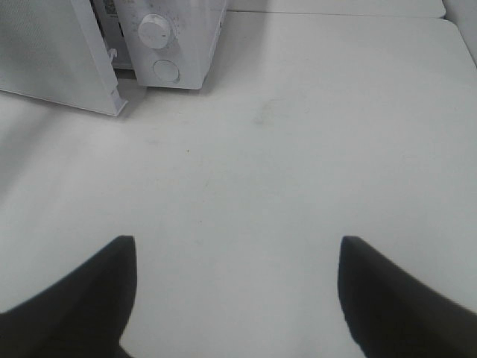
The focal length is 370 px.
### If the gripper moves 30 cm in the direction it points, is it still short of the round button at (156,33), or not? True or false?
True.

### If the gripper moves 50 cm in the direction it points, is it still short of the microwave at (63,48), or not? True or false?
False.

### Exercise: find the lateral displacement from the fingertips to the microwave at (63,48). Measure in cm.
19.1 cm left.

